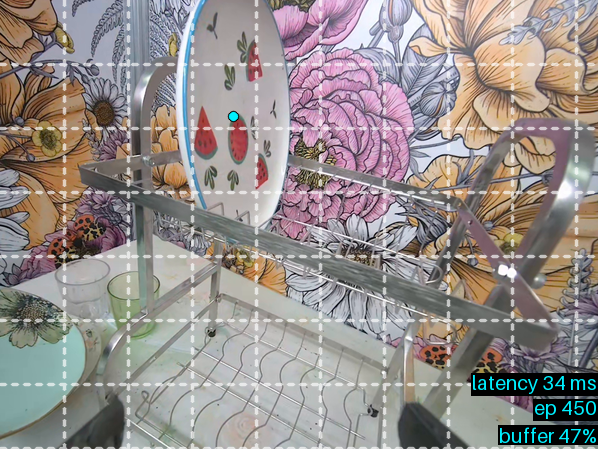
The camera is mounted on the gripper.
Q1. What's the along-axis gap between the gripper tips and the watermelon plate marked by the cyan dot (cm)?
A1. 22.5

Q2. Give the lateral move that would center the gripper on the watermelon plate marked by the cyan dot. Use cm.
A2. left: 2.3

